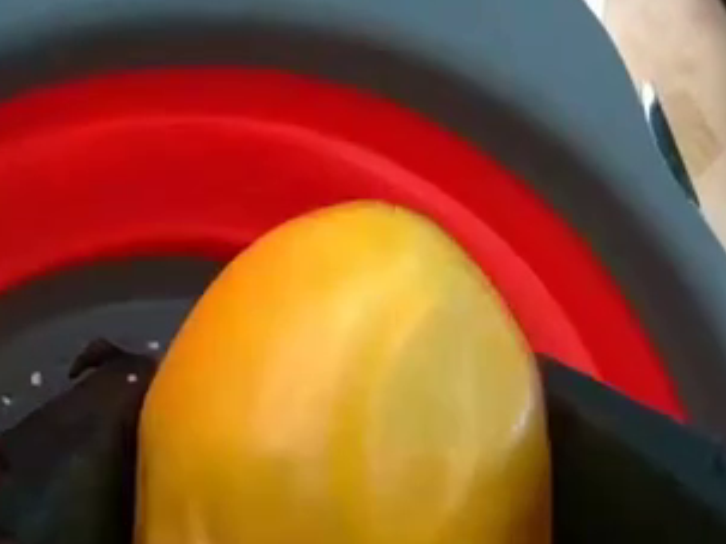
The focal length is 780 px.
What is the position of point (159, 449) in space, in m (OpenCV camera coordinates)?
(-0.020, 0.017, 0.074)

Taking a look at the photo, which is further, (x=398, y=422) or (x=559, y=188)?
(x=559, y=188)

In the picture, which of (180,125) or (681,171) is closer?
(180,125)

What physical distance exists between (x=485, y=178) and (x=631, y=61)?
35.5 cm

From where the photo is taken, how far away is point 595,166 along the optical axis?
0.131m

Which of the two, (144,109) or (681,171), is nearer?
(144,109)

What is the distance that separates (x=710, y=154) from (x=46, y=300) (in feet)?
1.397

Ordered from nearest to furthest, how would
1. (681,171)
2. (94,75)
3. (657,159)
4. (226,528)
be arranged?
(226,528), (94,75), (657,159), (681,171)

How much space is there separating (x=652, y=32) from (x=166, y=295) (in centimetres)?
39.9

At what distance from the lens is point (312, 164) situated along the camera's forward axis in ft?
0.447

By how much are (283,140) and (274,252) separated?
0.058 metres

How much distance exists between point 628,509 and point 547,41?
76mm

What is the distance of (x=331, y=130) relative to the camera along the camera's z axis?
13.2 cm

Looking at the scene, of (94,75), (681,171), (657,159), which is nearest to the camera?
(94,75)

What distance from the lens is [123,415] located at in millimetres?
82

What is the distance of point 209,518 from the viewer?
2.66 inches

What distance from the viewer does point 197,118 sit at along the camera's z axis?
12.2 centimetres

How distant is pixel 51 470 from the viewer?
0.067m

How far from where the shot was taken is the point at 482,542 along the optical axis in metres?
0.070

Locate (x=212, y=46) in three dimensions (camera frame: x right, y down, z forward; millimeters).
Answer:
(-22, -32, 108)

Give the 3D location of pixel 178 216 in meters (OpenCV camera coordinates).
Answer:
(-0.034, -0.010, 0.138)

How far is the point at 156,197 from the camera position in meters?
0.132
